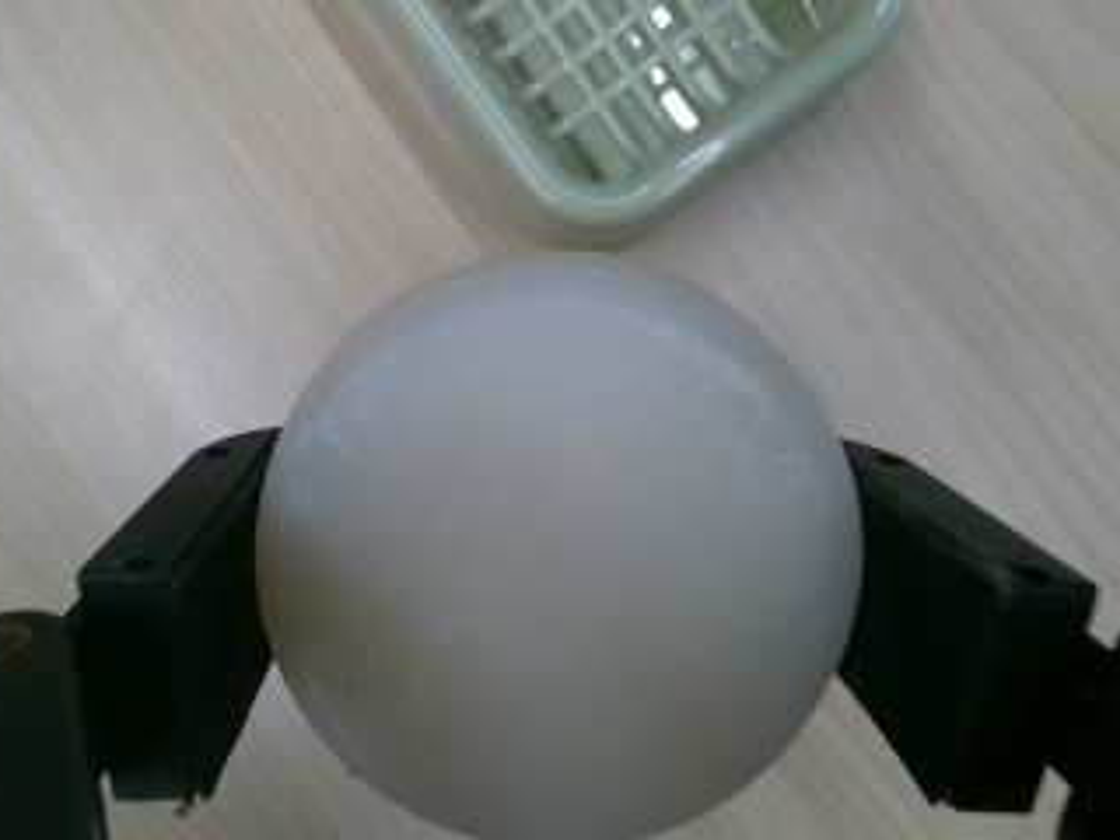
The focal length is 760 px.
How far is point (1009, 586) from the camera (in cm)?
6.4
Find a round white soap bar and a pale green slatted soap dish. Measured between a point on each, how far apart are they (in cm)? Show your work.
Round white soap bar: at (561, 530), depth ≈ 7.5 cm
Pale green slatted soap dish: at (610, 96), depth ≈ 16.2 cm
Offset across the image ≈ 8.3 cm
Depth offset = 16.2 − 7.5 = 8.7 cm
Total distance = √(offset across the image² + depth offset²) = √(8.3² + 8.7²) = 12.0 cm
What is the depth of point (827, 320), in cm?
17.5
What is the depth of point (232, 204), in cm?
18.0
